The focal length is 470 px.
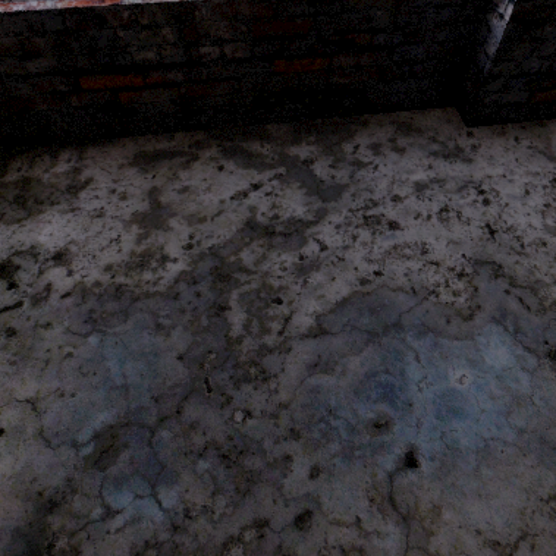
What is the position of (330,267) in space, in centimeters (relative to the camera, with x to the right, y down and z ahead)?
(25, -5, 218)

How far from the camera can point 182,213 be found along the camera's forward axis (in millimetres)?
2380

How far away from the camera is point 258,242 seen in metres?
2.27

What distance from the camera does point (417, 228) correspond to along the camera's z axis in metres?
2.31

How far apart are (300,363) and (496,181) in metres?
1.50

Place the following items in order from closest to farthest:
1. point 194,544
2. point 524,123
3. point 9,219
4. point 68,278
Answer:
point 194,544 → point 68,278 → point 9,219 → point 524,123

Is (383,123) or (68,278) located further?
(383,123)

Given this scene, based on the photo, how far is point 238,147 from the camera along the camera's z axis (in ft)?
8.70

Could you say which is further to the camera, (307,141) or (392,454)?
(307,141)

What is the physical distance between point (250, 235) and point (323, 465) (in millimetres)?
1119

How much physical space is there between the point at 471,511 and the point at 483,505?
49 millimetres

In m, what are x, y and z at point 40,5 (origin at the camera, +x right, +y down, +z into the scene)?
(-1.03, -1.19, 2.14)

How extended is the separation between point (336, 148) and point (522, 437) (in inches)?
67.7

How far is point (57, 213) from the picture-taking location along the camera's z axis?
2.39 m

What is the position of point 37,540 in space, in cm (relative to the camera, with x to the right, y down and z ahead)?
(-80, 87, 157)

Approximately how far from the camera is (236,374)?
1890 mm

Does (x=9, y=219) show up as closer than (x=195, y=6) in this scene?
No

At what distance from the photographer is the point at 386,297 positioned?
2.08 meters

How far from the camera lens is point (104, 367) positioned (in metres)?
1.92

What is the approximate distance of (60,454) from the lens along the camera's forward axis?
5.68 ft

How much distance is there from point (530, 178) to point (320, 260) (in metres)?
1.28

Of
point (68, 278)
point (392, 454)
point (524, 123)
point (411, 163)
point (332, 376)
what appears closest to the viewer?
point (392, 454)

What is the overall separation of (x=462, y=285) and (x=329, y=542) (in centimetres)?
123
